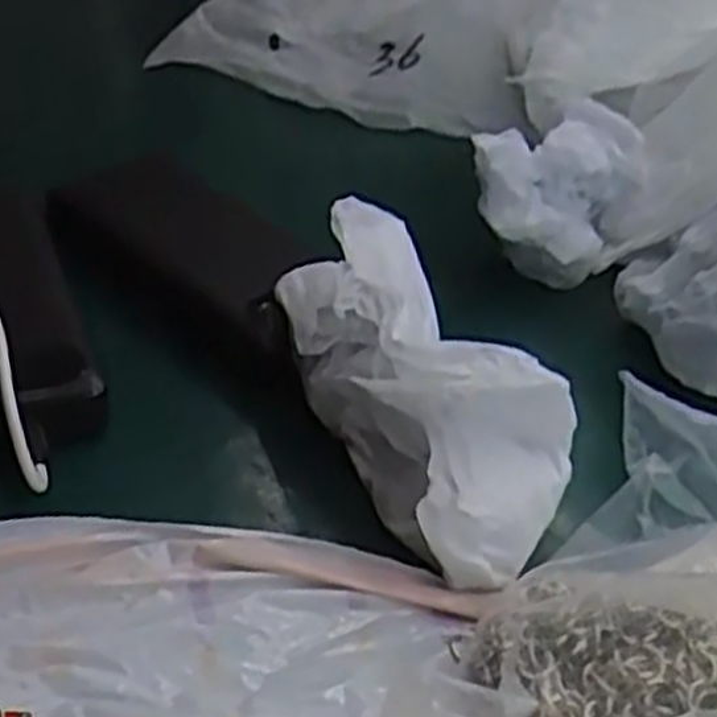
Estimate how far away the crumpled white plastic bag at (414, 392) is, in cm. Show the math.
Edge pixels: (286, 273), (547, 527)
Physical size ≈ 13.4 cm
Size in pixels = √((547 - 286)² + (527 - 273)²) = 364 px
Focal length ≈ 1010 px
Distance = focal length · physical size / size in pixels = 1010 · 13.4 / 364 = 37.2 cm
